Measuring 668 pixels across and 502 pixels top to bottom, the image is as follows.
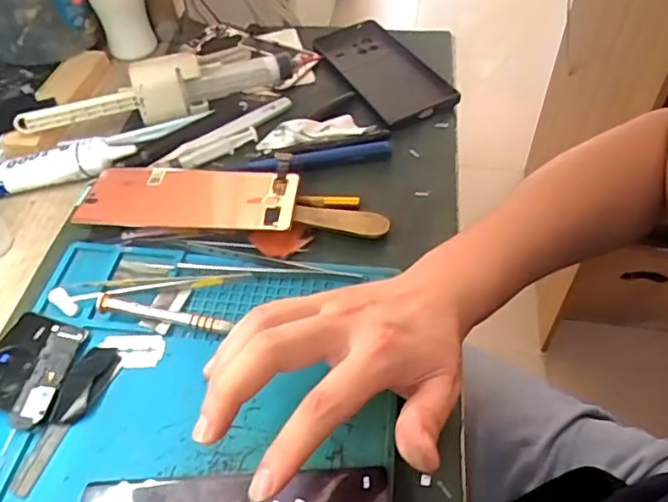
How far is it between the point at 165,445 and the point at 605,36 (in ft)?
3.025

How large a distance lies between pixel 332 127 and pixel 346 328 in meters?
0.253

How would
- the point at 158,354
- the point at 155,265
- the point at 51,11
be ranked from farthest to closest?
the point at 51,11, the point at 155,265, the point at 158,354

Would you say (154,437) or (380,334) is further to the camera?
(154,437)

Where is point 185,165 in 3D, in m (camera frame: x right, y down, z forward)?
(-0.124, -0.072, 0.469)

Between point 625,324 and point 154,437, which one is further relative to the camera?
point 625,324

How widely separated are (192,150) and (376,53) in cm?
22.1

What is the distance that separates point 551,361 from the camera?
48.52 inches

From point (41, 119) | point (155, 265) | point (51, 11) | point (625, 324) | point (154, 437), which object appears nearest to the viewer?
point (154, 437)

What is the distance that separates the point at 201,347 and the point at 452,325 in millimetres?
160

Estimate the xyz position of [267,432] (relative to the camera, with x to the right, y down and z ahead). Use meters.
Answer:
(-0.038, 0.103, 0.322)

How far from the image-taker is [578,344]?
4.016 feet

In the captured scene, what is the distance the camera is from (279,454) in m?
0.251

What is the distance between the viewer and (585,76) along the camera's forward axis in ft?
3.432

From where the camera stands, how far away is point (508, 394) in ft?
1.939

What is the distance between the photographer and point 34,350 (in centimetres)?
35.5

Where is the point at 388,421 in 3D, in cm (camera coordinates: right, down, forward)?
(3.1, 9.8, 32.5)

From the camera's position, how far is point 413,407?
26.5 cm

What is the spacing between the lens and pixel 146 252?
41.1 cm

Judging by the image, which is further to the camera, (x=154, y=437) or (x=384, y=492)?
(x=154, y=437)

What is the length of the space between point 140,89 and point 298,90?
0.149 metres

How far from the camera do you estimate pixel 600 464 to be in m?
0.522

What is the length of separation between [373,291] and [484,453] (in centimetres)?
31.4
